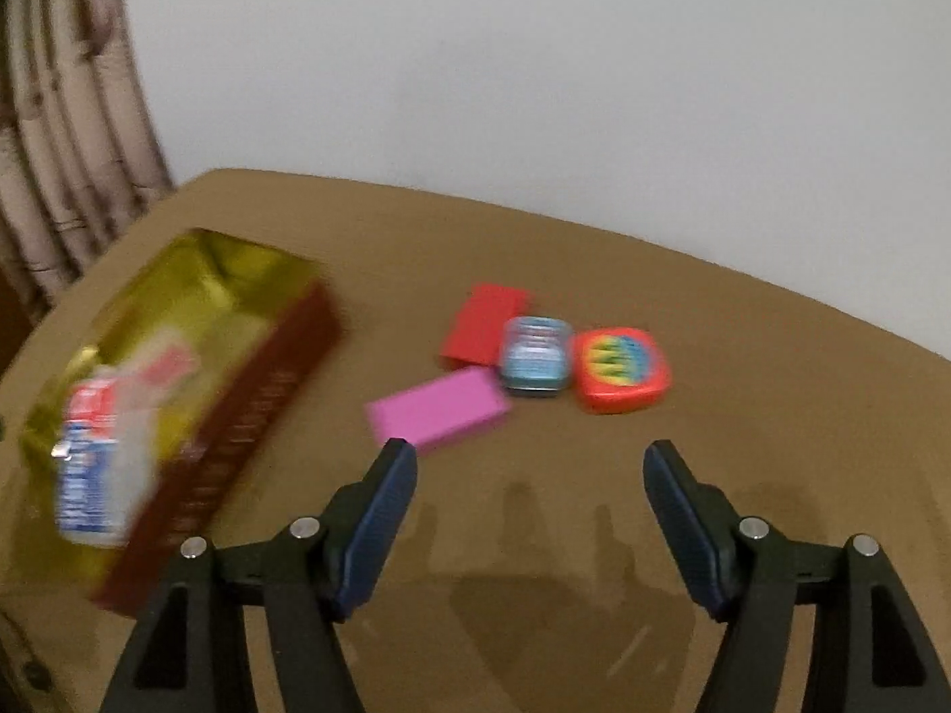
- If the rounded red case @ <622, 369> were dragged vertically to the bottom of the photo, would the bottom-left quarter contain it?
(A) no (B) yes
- A
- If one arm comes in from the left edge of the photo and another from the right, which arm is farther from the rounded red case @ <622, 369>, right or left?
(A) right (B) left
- B
